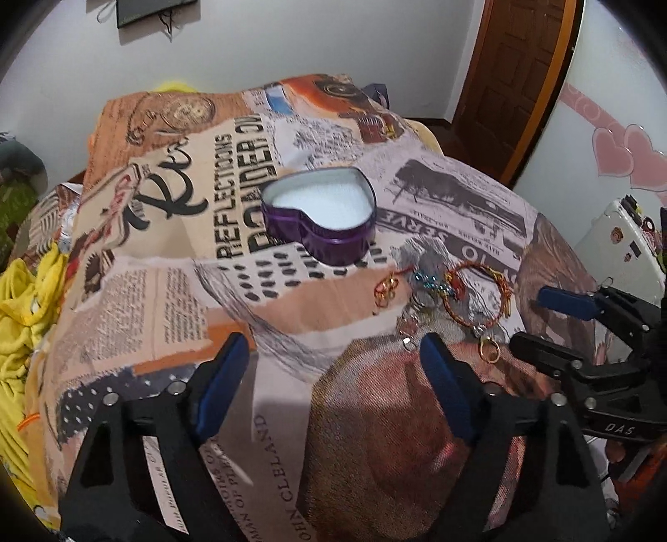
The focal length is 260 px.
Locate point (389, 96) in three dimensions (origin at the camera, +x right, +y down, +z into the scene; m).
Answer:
(0.391, -1.228, 1.496)

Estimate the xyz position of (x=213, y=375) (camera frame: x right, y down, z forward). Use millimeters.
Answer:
(-42, 37, 77)

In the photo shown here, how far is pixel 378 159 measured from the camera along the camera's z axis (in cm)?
30.5

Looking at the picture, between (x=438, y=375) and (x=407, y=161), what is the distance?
28.8 cm

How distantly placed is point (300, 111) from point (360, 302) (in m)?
0.530

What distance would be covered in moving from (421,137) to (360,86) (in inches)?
48.44

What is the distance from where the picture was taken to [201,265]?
0.184 metres

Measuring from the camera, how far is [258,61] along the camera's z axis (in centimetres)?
97.1

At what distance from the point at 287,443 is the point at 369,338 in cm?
8.6

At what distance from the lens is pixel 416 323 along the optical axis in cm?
17.2

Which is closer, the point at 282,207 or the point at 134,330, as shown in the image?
the point at 134,330

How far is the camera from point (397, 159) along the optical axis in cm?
30.7

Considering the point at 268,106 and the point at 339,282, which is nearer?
the point at 339,282

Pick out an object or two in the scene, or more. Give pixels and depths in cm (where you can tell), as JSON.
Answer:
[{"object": "purple heart-shaped tin", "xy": [320, 218]}, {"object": "newspaper-print blanket", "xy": [174, 292], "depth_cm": 14.7}]

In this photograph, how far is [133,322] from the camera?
4.80 inches

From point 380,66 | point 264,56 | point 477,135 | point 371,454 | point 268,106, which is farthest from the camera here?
point 477,135

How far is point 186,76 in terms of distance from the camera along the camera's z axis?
2.780ft

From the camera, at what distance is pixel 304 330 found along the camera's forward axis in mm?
159
